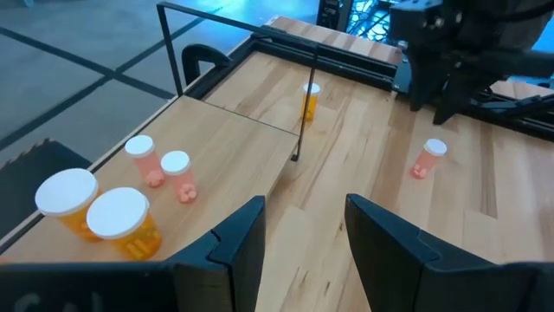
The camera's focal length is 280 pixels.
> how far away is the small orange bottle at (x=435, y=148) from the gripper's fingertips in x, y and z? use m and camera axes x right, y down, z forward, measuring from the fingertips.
(0.198, -0.033, 0.263)
